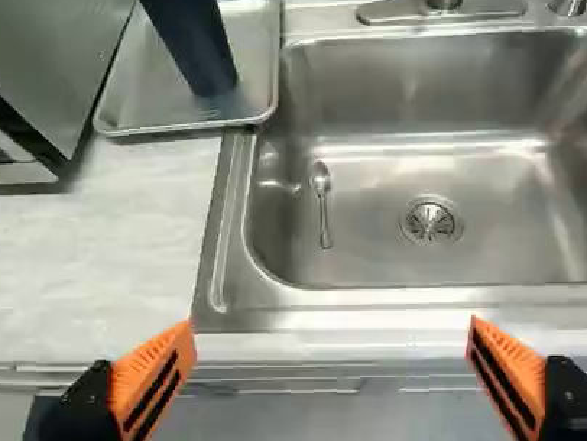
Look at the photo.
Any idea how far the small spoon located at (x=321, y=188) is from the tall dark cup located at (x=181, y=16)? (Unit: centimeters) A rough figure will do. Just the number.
34
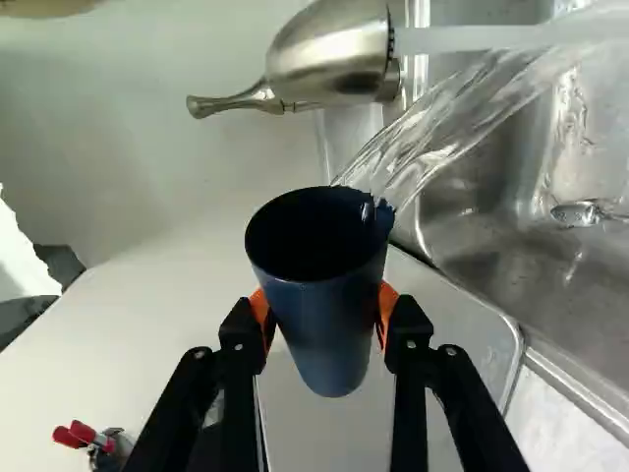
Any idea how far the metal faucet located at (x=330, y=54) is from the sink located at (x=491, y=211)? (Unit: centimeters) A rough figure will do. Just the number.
39
